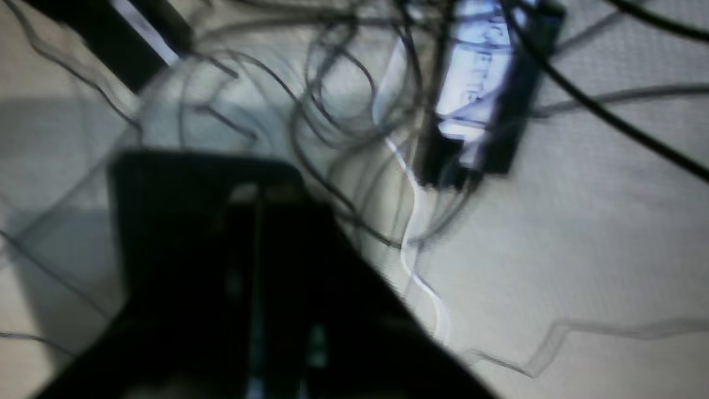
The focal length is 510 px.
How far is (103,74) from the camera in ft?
1.723

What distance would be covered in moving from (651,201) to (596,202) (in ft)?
0.194

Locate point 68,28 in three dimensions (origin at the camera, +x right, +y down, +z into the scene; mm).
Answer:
(-289, -173, 500)

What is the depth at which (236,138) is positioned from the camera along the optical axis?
0.564 meters

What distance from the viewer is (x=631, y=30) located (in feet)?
1.754

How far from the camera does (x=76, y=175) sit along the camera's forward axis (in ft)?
1.905

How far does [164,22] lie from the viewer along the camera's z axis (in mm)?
502

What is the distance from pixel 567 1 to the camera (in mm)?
511

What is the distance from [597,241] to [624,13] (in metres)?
0.262

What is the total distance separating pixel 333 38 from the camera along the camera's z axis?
515 mm

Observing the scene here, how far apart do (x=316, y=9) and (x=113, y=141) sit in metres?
0.268

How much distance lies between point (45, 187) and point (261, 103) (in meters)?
0.294

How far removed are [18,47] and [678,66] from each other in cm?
66.1

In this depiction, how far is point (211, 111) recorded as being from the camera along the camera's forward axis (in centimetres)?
54.9

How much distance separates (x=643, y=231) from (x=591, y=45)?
9.68 inches

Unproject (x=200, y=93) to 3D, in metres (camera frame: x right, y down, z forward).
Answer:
(-0.164, -0.112, 0.539)

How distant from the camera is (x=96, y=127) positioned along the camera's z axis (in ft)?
1.813

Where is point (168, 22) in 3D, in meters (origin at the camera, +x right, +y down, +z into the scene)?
(-0.184, -0.174, 0.503)
